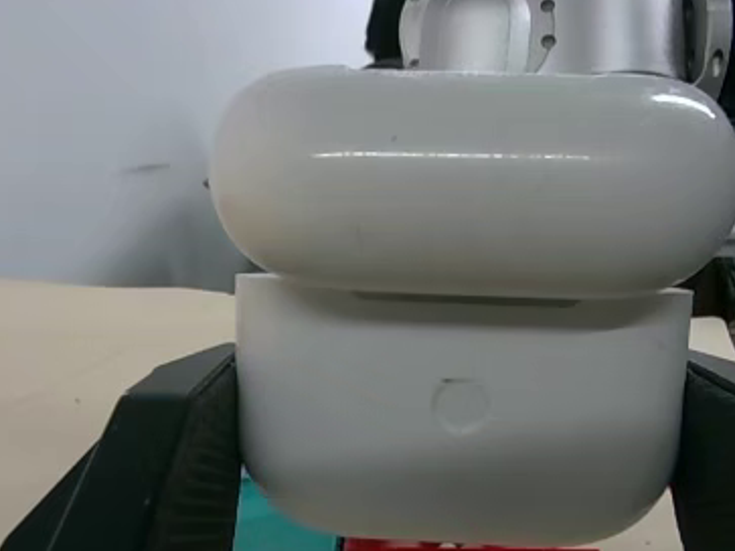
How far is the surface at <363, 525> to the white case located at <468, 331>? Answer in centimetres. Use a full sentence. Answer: Taking depth into account, the surface at <363, 525> and the white case located at <468, 331> are 2.5 centimetres apart.
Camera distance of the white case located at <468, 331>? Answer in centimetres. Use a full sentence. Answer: The range from the camera to the white case located at <468, 331> is 8.3 centimetres.
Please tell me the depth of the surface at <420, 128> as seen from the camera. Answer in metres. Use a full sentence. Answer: In this image, the depth of the surface at <420, 128> is roughly 0.077 metres.
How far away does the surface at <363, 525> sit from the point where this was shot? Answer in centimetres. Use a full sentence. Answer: The surface at <363, 525> is at a depth of 8.8 centimetres.
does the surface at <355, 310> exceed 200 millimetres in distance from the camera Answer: nope
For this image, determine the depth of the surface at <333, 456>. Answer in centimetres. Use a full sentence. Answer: Seen from the camera, the surface at <333, 456> lies at a depth of 8.5 centimetres.
